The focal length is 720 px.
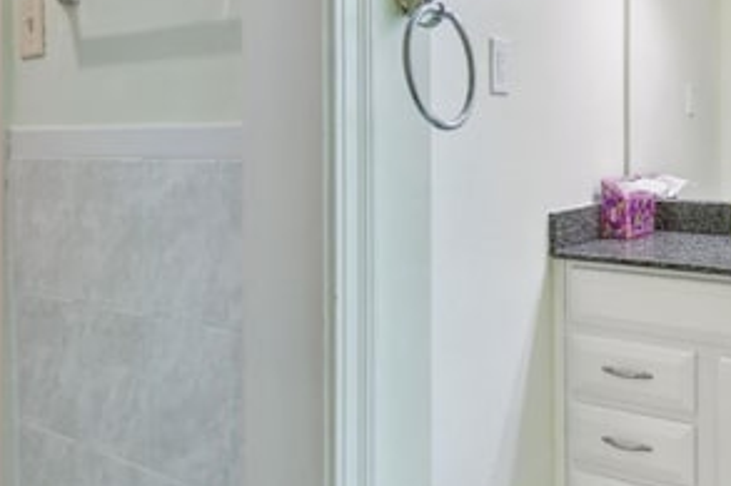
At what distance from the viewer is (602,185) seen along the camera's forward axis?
2.00 meters

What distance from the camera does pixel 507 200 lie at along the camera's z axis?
162cm

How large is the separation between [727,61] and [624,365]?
1.05 metres

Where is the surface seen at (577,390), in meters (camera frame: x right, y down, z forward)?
(0.54, 0.37, 1.80)

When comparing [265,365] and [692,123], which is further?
[692,123]

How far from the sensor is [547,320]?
1.81 m

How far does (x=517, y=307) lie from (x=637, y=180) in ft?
2.09

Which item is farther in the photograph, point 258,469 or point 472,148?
point 472,148

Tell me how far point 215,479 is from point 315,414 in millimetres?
349

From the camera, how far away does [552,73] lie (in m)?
1.74

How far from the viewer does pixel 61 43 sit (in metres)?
1.21

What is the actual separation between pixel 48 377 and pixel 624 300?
47.4 inches

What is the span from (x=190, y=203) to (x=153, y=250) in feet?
0.35

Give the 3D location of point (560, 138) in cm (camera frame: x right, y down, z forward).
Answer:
(51, -27, 180)

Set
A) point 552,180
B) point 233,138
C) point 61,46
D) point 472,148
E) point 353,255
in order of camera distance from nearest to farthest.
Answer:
point 353,255
point 233,138
point 61,46
point 472,148
point 552,180

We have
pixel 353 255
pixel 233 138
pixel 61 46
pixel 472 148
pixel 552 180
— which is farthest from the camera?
pixel 552 180

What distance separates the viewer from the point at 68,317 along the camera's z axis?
3.98ft

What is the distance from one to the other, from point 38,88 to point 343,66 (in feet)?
2.56

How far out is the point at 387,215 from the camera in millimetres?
720

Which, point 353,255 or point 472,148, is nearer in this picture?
point 353,255

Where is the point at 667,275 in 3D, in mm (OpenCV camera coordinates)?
(713, 77, 1618)

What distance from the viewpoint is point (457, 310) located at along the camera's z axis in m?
1.50

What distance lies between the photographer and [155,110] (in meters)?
1.06
